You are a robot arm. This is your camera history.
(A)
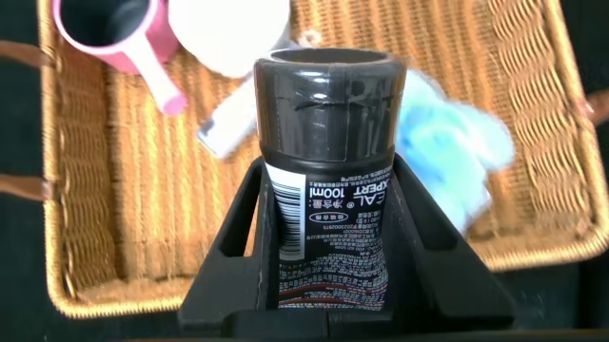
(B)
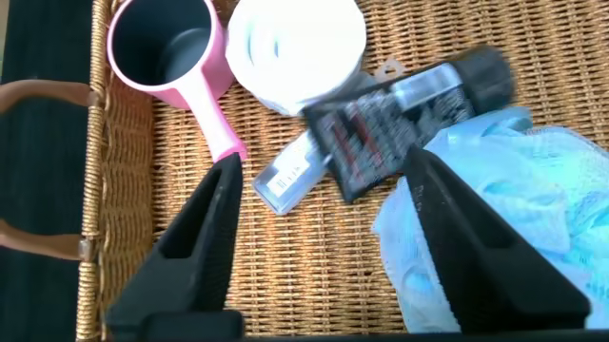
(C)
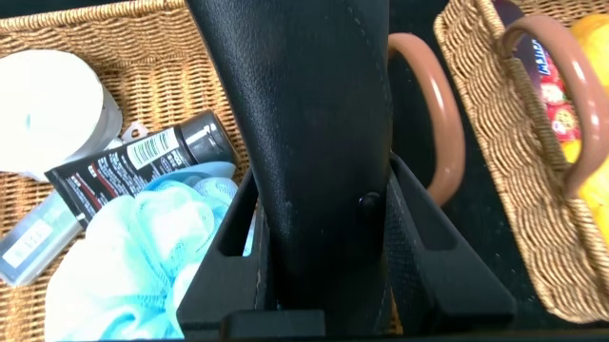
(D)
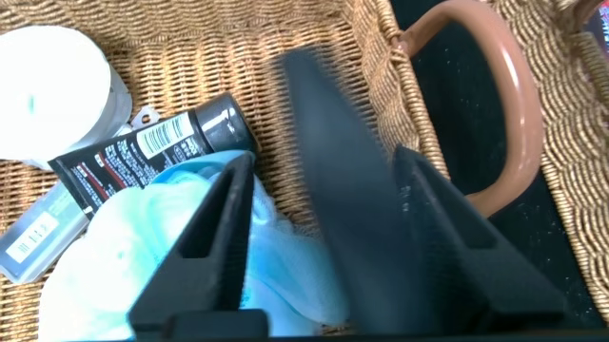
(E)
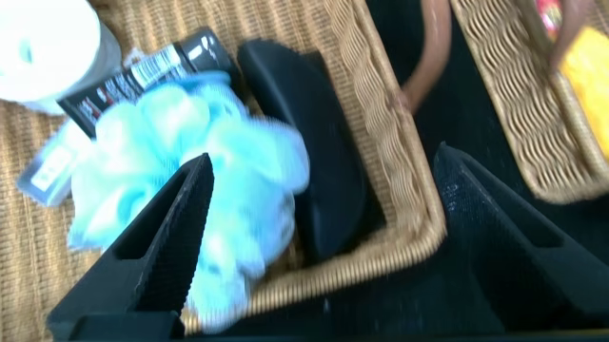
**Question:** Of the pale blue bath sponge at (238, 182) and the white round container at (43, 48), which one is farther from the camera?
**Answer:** The white round container.

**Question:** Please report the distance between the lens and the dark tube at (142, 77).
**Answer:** 23.0 cm from the camera.

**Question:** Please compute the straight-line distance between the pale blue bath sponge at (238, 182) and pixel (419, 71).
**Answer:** Close to 12.0 cm.

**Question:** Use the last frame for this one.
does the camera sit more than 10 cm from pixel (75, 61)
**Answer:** Yes

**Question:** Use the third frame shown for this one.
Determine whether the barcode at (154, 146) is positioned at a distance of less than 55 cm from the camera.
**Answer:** Yes

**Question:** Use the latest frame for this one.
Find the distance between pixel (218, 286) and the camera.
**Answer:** Pixel (218, 286) sits about 16.0 cm away.

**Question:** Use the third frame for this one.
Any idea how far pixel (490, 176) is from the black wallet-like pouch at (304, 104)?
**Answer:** It comes to 25.3 cm.

